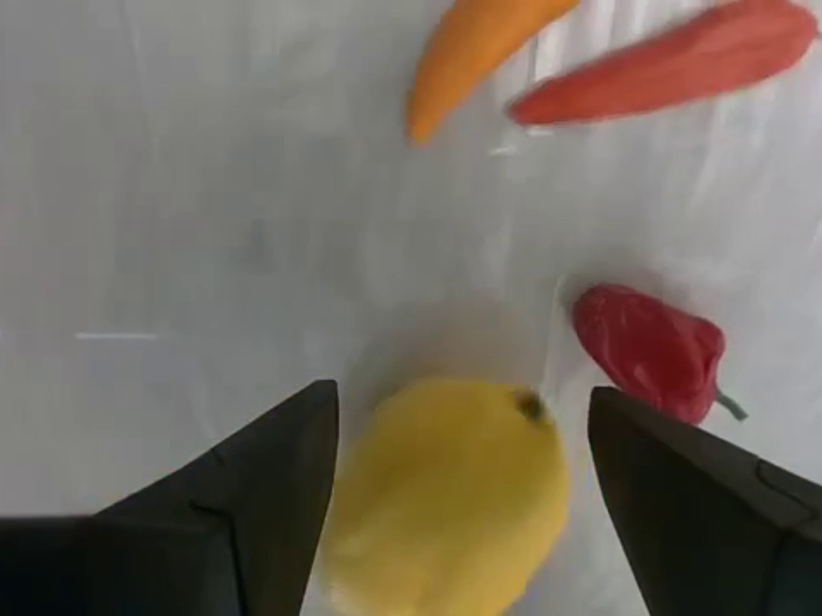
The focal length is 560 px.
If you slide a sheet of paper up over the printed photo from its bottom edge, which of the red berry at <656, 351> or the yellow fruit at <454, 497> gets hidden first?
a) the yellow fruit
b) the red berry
a) the yellow fruit
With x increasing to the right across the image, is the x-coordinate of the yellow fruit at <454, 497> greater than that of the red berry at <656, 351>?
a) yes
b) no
b) no
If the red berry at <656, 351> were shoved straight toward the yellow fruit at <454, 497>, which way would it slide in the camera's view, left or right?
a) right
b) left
b) left
